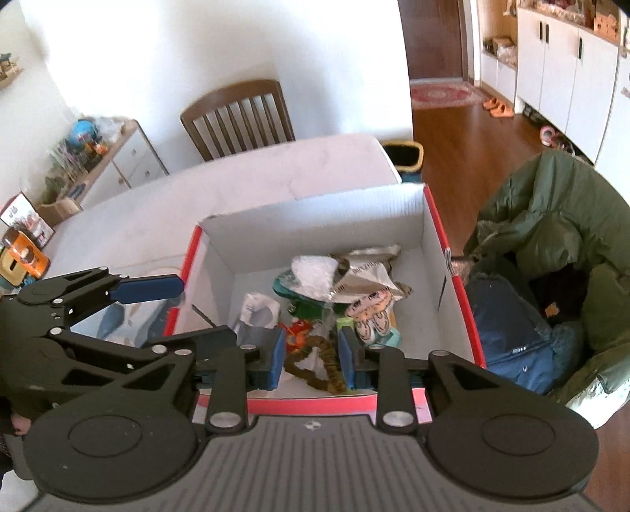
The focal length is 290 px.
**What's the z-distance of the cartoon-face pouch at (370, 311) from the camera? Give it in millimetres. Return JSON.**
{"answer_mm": 287}

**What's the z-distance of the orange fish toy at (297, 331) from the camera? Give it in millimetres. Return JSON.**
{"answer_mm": 318}

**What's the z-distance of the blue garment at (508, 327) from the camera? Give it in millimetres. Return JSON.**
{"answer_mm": 421}

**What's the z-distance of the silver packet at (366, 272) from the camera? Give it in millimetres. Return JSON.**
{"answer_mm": 305}

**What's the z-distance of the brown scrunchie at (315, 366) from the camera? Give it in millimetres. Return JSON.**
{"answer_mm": 291}

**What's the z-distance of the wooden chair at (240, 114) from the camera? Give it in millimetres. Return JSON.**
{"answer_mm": 970}

